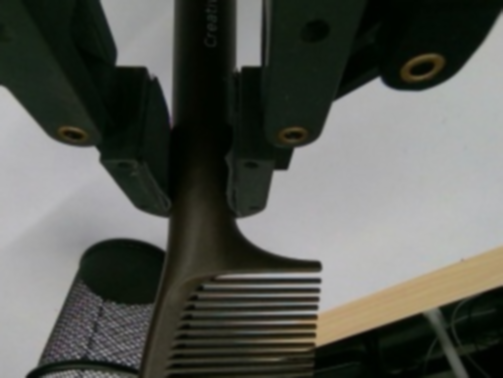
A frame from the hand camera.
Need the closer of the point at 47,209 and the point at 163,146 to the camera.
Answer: point at 163,146
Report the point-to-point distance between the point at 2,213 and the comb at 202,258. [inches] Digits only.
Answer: 8.7
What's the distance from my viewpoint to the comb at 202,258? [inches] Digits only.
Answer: 3.8
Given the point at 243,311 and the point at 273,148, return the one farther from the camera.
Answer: point at 243,311
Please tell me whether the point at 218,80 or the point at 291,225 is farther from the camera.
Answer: point at 291,225
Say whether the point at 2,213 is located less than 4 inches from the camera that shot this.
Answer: no
